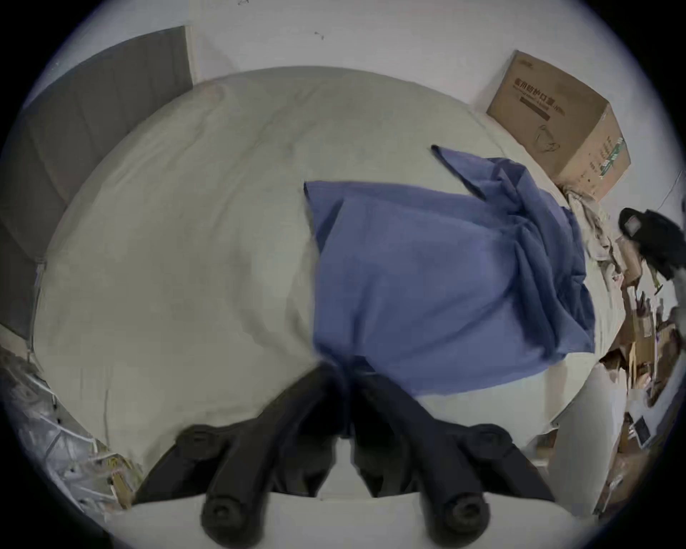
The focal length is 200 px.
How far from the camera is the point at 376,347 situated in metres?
0.122

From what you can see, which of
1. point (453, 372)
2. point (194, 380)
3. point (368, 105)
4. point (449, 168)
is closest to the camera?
point (194, 380)

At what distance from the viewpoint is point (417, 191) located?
0.574ft

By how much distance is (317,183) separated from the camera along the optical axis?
166 millimetres

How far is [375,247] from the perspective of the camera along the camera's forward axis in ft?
0.466

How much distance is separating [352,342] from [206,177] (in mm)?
205

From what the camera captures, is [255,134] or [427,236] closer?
[427,236]

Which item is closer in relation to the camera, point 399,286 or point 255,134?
point 399,286

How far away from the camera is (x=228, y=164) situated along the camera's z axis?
6.72 inches

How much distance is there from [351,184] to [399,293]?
0.103 metres

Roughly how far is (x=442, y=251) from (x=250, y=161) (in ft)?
0.660

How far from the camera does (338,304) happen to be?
0.414ft

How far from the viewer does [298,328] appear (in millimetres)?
114

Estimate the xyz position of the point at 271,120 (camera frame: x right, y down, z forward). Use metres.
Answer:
(-0.103, -0.222, 0.224)

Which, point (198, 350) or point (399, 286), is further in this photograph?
point (399, 286)

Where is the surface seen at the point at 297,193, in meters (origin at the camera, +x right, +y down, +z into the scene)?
(-0.039, -0.070, 0.161)

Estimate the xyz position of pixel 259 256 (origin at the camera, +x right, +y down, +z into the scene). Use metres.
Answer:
(-0.057, -0.013, 0.130)

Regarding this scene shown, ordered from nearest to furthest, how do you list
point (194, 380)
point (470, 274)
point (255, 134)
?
point (194, 380), point (470, 274), point (255, 134)

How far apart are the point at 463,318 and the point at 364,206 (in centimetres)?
11.6

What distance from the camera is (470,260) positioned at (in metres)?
0.149

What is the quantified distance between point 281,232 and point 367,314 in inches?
3.26

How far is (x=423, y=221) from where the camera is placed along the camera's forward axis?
0.156m

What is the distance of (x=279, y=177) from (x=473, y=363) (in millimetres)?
223
